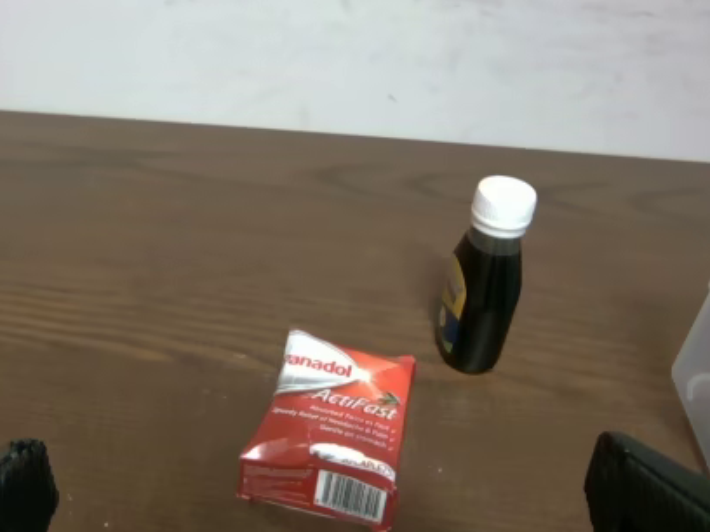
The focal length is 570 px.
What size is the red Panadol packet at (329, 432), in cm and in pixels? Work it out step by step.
Real size ≈ 7.7 cm
Opposite edges: (311, 511), (349, 351)
Apparent size = sqrt((349 - 311)^2 + (511 - 351)^2) = 164 px
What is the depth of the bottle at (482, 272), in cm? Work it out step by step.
Real size ≈ 3.6 cm
Opposite edges: (452, 264), (520, 283)
Apparent size = sqrt((520 - 452)^2 + (283 - 264)^2) = 71 px
Depth = focal length * real size / apparent size = 570 * 3.6 / 71 = 28.9 cm
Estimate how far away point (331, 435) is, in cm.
24.7
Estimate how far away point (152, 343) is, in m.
0.342
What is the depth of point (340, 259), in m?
0.416
